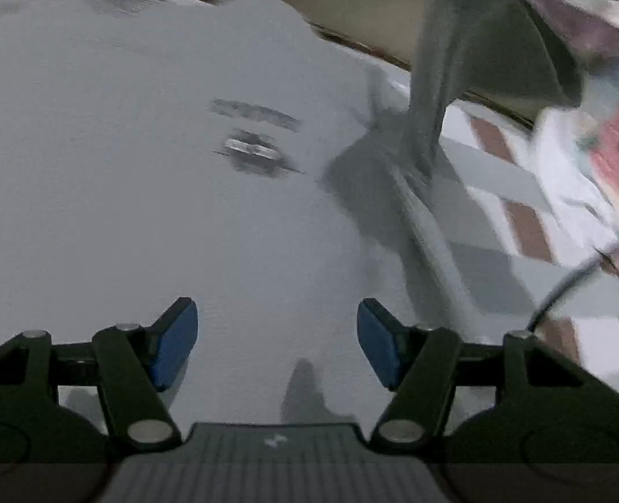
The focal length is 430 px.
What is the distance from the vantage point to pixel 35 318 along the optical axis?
168 mm

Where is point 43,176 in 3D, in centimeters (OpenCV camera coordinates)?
(-14.5, -3.9, 20.0)

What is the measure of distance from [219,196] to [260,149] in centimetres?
5.2

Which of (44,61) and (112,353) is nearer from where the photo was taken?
(112,353)

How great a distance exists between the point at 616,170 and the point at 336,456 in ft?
2.173

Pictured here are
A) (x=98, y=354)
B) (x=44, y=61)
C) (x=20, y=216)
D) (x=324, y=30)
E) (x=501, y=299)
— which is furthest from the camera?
(x=324, y=30)

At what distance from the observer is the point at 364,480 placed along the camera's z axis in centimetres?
5.3

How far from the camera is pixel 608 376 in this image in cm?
34.4

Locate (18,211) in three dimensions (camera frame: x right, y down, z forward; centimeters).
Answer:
(-15.1, -1.8, 18.5)

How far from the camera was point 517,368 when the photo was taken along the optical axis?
81 millimetres

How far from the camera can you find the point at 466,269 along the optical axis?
0.318 meters

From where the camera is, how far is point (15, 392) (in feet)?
0.200

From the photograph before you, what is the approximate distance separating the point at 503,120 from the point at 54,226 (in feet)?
1.649

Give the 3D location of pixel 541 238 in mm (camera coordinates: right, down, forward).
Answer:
(239, -8, 394)

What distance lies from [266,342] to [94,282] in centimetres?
9.2

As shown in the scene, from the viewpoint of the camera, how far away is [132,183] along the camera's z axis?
22.3cm

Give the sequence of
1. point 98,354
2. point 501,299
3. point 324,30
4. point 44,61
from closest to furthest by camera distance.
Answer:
point 98,354 → point 44,61 → point 501,299 → point 324,30

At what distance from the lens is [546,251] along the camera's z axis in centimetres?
38.7

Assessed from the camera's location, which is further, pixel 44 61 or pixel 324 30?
pixel 324 30

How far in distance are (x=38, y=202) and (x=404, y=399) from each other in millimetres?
205

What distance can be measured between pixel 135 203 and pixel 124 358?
154 mm

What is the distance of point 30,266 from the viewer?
0.177 metres

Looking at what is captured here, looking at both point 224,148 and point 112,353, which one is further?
point 224,148
